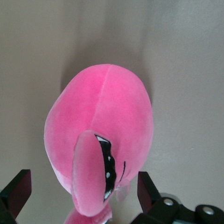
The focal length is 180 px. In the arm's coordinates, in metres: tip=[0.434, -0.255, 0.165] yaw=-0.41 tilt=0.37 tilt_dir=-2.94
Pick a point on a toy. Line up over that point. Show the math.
Toy: pixel (104, 121)
Going straight down, the gripper lands at: (117, 125)
Offset right in the image: about 0.013 m, ignoring height (the point only appears left of the landing spot because of the viewpoint)
Offset up in the image: about 0.051 m
Image right, in the arm's axes = (cos(yaw), sin(yaw)) = (cos(-0.41), sin(-0.41)) = (0.917, -0.399)
Image up, in the arm's axes = (-sin(yaw), cos(yaw)) = (0.399, 0.917)
Move = offset right * image right + offset up * image up = 0.013 * (0.917, -0.399) + 0.051 * (0.399, 0.917) = (0.032, 0.042) m
New position = tip + move = (0.434, -0.255) + (0.032, 0.042) = (0.466, -0.213) m
Distance to move = sqrt(0.032^2 + 0.042^2) = 0.053 m
Lined up before moving (within 0.02 m)? 0.053 >= 0.02, so no
